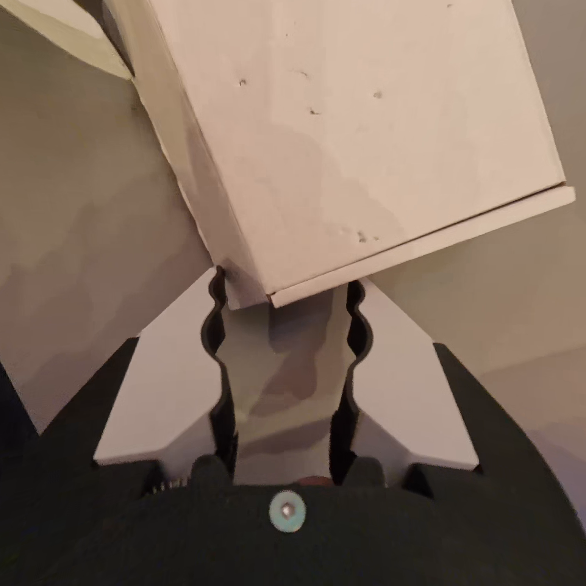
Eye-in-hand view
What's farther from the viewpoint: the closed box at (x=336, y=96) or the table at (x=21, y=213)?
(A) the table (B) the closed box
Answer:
(A) the table
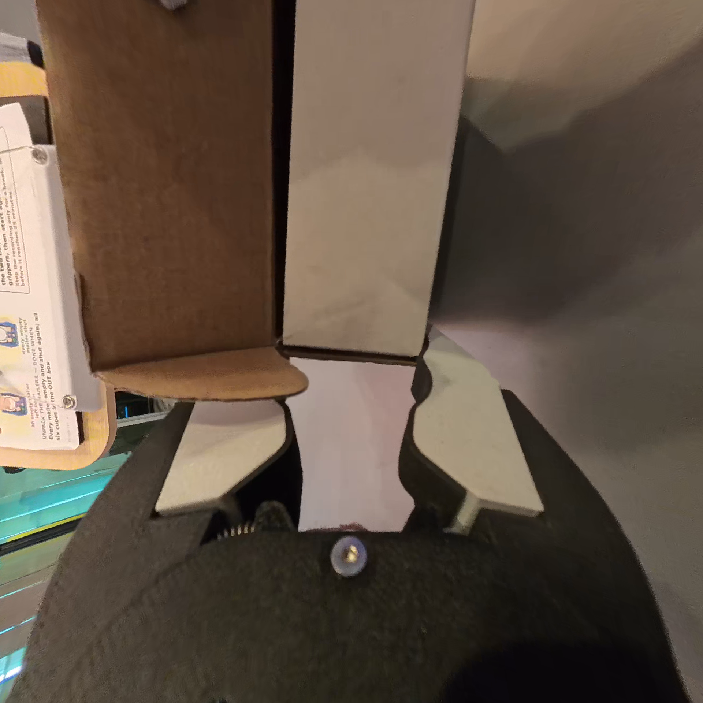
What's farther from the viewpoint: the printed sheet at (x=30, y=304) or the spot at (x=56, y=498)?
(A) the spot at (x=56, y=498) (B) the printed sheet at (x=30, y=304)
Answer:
(A) the spot at (x=56, y=498)
